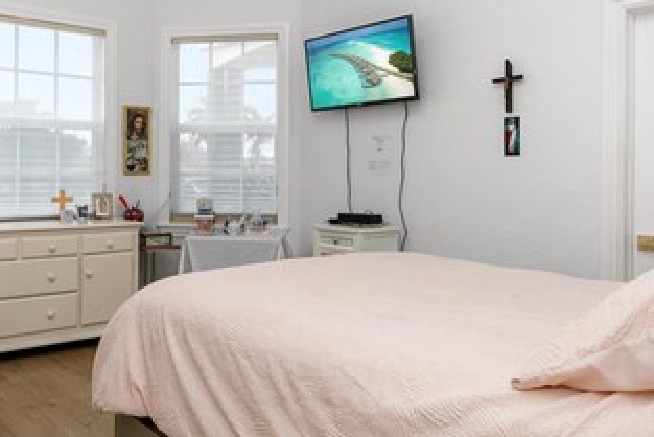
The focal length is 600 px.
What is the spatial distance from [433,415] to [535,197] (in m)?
2.36

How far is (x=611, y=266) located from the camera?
3.15 metres

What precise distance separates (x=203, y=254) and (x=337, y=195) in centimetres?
103

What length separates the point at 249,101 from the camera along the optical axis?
462 centimetres

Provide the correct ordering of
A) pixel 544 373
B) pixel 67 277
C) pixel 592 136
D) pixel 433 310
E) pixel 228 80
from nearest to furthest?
pixel 544 373
pixel 433 310
pixel 592 136
pixel 67 277
pixel 228 80

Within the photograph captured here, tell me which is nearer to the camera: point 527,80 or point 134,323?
point 134,323

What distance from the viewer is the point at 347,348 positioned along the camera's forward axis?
4.79 ft

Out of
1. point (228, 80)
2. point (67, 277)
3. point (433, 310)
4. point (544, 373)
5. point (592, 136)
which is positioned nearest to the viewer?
point (544, 373)

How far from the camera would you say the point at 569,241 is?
10.8ft

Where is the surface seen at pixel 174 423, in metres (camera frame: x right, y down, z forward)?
(-0.47, 0.62, 1.82)

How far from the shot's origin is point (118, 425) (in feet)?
7.15

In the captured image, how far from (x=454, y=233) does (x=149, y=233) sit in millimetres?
2149

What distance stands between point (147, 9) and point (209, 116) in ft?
3.26

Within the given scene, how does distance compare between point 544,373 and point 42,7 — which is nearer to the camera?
point 544,373

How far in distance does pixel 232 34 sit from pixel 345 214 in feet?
5.49

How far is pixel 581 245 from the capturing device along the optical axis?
3237 mm

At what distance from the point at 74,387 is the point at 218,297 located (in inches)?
71.1

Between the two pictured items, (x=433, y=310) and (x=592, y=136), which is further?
(x=592, y=136)

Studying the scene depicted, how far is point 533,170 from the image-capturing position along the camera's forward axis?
11.1 feet

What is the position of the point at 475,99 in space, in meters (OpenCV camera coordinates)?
(0.81, -0.69, 3.59)

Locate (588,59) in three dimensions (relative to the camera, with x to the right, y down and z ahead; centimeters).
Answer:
(122, -78, 315)

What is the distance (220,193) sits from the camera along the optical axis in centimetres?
467

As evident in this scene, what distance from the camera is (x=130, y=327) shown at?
2027mm
